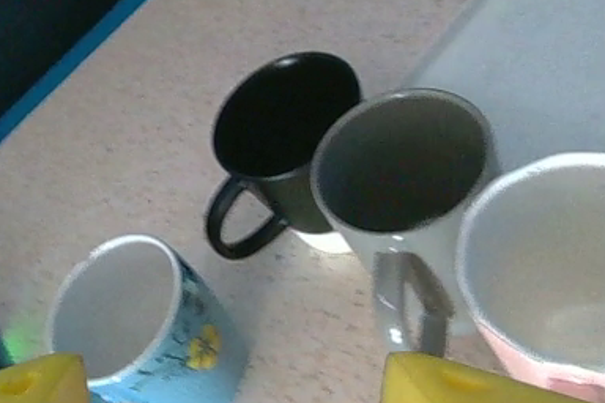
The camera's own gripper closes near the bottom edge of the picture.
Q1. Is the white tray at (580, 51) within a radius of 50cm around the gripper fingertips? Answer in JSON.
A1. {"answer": true}

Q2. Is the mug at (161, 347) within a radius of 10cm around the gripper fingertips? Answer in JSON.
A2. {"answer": false}

